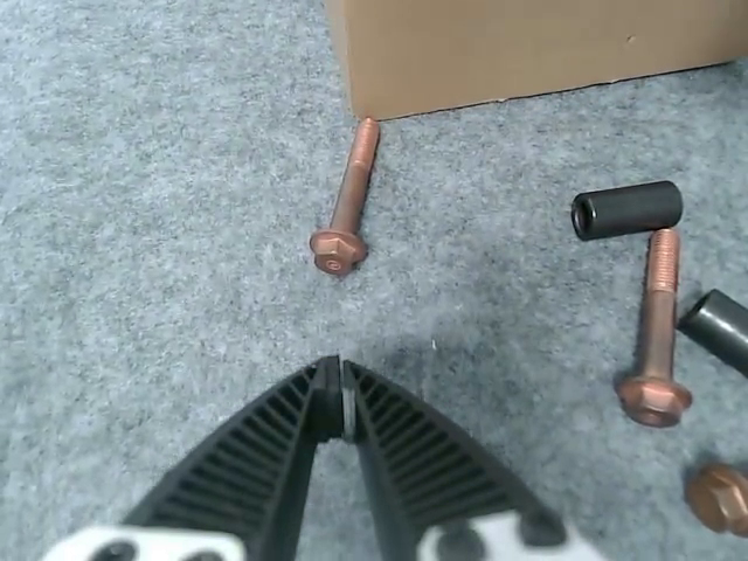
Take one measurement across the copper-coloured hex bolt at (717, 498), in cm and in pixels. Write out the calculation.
Physical span ≈ 1.9 cm
Edge pixels: (717, 463), (717, 532)
Apparent span = 532 - 463 = 69 px
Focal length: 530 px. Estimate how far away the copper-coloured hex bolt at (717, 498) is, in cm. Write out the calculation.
Distance = focal length * physical span / apparent span = 530 * 1.9 / 69 = 14.6 cm
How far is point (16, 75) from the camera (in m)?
0.26
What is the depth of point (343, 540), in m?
0.16
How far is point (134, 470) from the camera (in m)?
0.17
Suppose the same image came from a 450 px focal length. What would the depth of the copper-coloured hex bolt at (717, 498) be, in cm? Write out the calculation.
Distance = focal length * physical span / apparent span = 450 * 1.9 / 69 = 12.4 cm
